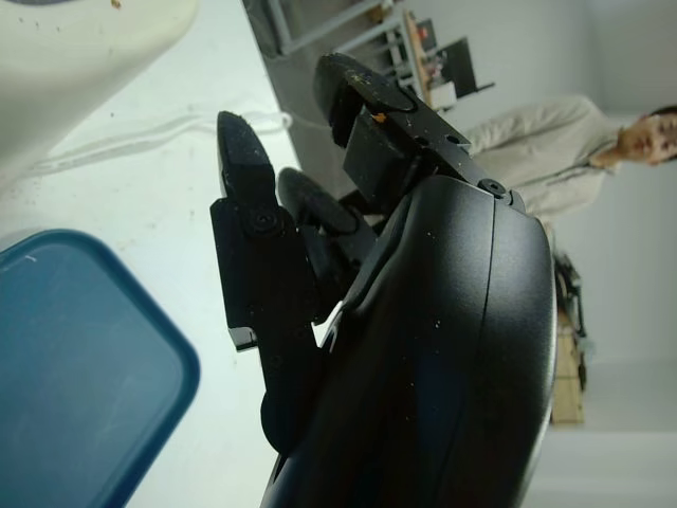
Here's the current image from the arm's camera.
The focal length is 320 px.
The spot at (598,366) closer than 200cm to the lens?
no

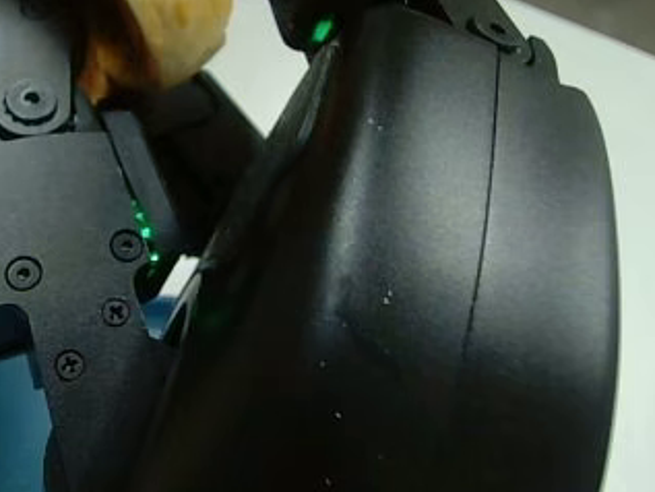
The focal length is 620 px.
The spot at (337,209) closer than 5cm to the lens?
no

